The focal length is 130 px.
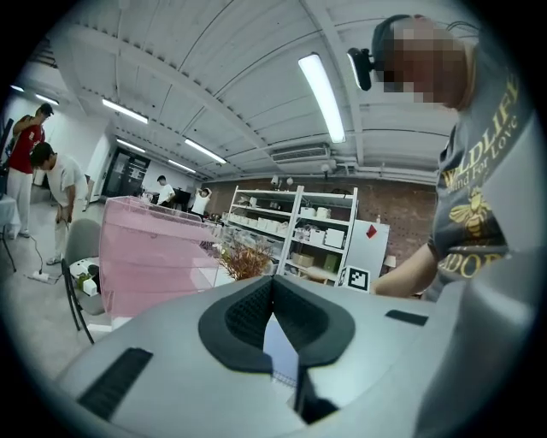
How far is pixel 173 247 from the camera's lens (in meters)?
0.286

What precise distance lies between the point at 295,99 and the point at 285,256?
2.527 meters

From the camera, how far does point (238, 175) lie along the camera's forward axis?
475.2cm

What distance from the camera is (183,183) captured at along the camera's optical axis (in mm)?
5067

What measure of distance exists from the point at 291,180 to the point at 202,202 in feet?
8.778

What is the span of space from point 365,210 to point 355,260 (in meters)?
1.104

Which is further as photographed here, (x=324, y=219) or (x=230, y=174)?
(x=230, y=174)

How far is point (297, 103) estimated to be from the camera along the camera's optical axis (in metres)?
1.508

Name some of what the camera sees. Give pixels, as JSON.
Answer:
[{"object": "organizer", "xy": [144, 256]}]

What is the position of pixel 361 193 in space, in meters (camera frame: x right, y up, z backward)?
(1.828, 0.442, -2.301)

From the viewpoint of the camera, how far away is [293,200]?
2.910 m

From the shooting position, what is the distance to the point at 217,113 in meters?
1.739

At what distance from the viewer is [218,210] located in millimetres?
5006

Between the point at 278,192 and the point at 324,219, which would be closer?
the point at 324,219

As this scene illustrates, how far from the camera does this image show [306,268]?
2018 millimetres

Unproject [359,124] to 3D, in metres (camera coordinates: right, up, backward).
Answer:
(1.202, 1.256, -1.356)

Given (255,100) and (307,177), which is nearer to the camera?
(255,100)

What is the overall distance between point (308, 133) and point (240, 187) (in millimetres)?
3036
